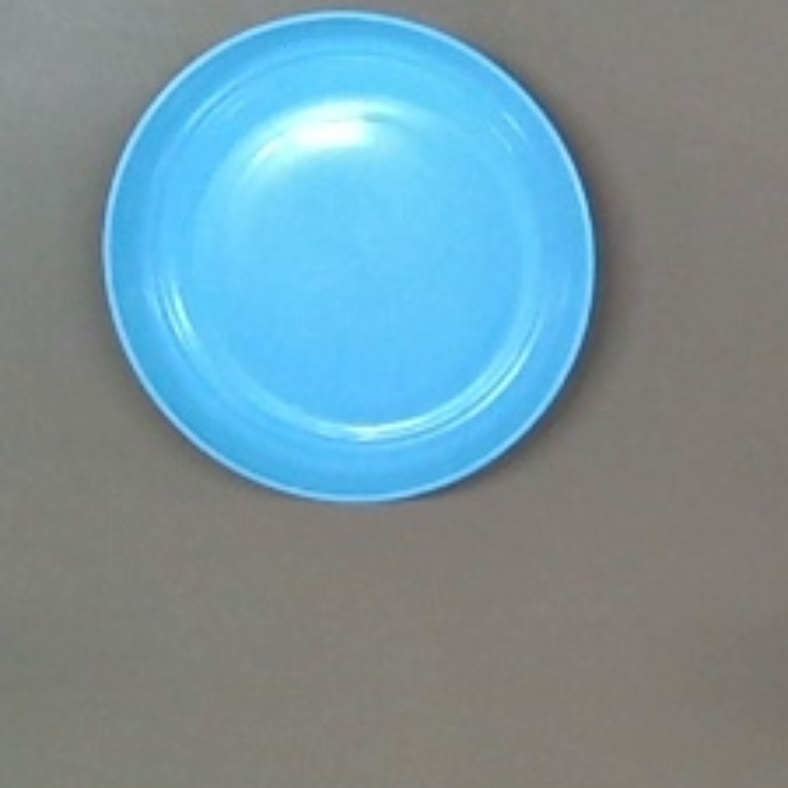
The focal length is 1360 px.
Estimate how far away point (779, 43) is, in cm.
55.9
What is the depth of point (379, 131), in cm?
55.7
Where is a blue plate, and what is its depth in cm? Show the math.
Pixel: (351, 239)
Edges: (106, 255), (593, 255)
Size in pixels = 593 - 106 = 487 px
Actual size: about 19.9 cm
Depth = focal length * actual size / size in pixels = 1360 * 19.9 / 487 = 55.6 cm
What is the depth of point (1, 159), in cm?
56.4
